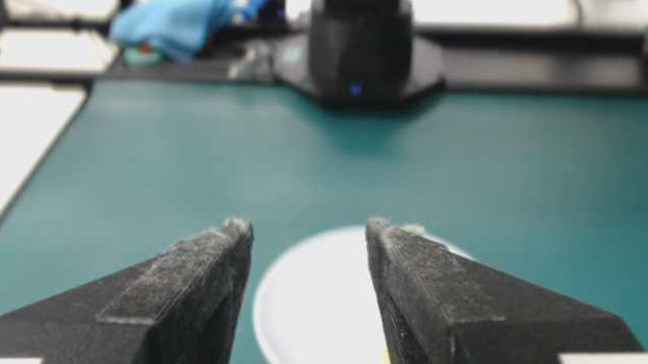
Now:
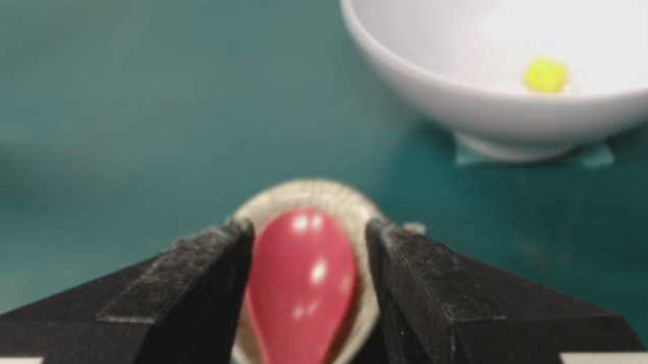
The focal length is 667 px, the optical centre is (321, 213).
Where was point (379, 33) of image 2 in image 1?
[281, 331]
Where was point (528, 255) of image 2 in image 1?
out of view
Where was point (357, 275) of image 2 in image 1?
out of view
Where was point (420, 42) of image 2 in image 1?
[311, 329]
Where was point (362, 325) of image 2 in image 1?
out of view
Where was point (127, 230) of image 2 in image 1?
out of view
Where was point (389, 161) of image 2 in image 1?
out of view
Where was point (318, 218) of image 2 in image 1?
out of view
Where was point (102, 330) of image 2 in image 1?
on the gripper
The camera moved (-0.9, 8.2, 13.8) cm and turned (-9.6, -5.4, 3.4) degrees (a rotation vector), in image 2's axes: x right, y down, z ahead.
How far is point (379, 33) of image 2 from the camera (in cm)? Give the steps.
In image 1: (281, 331)
Lens distortion: small
Corrected for the turn = (281, 331) rotated by (9.6, 5.4, -3.4) degrees = (348, 218)
Shift in y = 218 − 33 = 185 px
Pixels from centre = 218 − 213 = 5 px
Depth = (focal length × move down − pixels from centre × move ahead) ÷ shift = (667 × 8.2 − 5 × 13.8) ÷ 185 = (5469.4 − 69) ÷ 185 = 5400.4 ÷ 185 = 29.2 cm
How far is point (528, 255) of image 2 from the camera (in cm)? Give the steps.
In image 1: out of view, so can't triangulate
Depth by eye ≈ 25.1 cm
